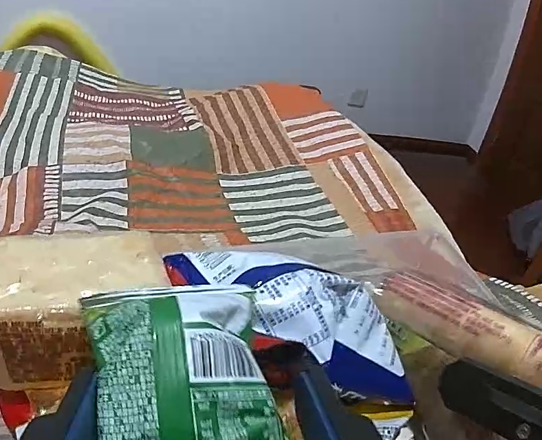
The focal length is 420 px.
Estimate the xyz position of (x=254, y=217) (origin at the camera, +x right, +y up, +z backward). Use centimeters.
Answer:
(-1.9, 0.3, -47.3)

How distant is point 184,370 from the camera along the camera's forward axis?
101 mm

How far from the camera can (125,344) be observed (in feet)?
0.342

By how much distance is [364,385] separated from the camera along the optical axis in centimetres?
15.4

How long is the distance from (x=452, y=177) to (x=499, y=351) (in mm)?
2064

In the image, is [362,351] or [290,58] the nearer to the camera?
[362,351]

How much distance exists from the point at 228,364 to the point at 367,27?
177.2cm

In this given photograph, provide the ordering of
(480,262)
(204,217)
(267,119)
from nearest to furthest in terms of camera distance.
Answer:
(204,217) → (267,119) → (480,262)

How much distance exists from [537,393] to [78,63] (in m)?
0.811

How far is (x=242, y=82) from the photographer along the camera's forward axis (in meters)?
1.596

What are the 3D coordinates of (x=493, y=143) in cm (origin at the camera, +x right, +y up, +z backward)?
(120.9, 43.6, -203.6)

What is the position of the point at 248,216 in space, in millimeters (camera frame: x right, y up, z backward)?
(-25, 4, -476)

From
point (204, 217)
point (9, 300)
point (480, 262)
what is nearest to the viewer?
point (9, 300)

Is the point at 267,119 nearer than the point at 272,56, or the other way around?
the point at 267,119

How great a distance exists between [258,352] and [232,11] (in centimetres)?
149.5

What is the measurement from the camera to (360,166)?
0.571 metres

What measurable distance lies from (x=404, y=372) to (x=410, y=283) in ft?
0.127

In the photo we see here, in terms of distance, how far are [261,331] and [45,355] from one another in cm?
7.5

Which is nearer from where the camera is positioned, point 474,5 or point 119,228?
point 119,228

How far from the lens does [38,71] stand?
24.00 inches

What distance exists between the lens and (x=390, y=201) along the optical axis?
1.732ft

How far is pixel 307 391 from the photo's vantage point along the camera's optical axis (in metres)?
0.103

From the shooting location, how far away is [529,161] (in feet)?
5.947
